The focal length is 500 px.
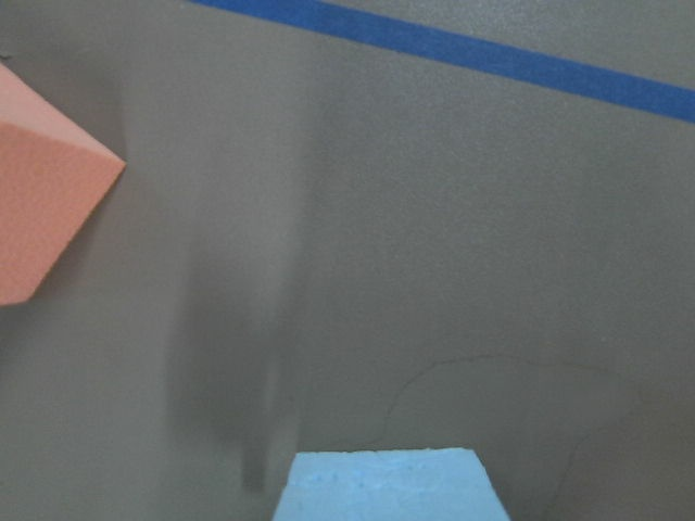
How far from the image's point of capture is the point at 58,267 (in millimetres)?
174

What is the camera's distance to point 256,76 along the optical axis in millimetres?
169

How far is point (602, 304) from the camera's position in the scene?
0.536ft

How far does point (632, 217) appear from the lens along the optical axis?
162 millimetres

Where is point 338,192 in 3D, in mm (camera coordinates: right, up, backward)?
(-3, 22, -168)

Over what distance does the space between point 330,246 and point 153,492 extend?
0.105m

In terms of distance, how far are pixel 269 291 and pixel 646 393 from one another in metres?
0.129

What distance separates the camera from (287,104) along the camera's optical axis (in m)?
0.169

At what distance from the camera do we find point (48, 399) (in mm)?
176

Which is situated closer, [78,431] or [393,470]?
[393,470]

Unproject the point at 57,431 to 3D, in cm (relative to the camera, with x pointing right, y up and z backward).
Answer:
(-10.2, -6.1, -17.6)

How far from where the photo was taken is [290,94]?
6.64 inches

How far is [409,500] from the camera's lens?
13.3 centimetres

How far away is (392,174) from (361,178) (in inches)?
0.42

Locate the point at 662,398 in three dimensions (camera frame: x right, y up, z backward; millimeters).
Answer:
(103, -46, -163)

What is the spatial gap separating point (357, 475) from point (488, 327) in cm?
6.3

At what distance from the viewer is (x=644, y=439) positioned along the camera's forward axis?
0.163 m

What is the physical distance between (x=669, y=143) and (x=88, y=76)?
19.6 centimetres

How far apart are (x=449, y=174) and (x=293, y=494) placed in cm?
10.9
